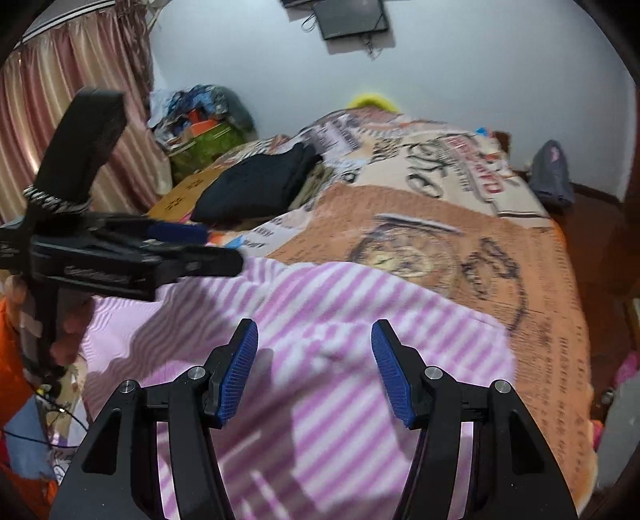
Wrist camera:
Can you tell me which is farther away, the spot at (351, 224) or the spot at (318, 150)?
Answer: I think the spot at (318, 150).
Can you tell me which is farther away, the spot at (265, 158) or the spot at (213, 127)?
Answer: I think the spot at (213, 127).
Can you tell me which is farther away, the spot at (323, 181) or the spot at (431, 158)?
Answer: I think the spot at (323, 181).
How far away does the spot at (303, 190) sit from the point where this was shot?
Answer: That's 43 cm.
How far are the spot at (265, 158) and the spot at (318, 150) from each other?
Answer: 18 cm
